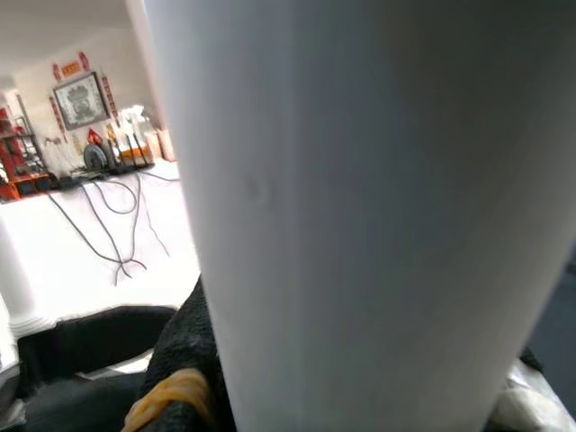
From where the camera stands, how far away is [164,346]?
0.067 metres

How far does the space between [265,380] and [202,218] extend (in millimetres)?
29

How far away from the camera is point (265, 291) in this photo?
0.052 meters

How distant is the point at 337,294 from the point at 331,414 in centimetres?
2.4

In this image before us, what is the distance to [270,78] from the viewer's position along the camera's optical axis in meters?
0.040

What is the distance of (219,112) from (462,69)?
0.028m

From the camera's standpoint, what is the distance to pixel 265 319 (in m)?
0.055

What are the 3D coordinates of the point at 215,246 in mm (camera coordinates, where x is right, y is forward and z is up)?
(-11, 55, -5)

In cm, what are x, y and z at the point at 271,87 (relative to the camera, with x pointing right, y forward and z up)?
(-0.2, 4.1, 1.4)

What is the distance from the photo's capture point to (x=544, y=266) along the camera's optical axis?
50mm

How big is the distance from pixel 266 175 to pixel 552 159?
34mm

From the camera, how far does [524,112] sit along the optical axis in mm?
39

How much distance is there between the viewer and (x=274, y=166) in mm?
44

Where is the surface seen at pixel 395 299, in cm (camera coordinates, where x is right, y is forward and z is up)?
(1.4, 4.8, -1.1)

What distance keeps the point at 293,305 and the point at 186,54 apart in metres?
0.036

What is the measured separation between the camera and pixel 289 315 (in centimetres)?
5.2

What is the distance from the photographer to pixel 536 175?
4.3 centimetres
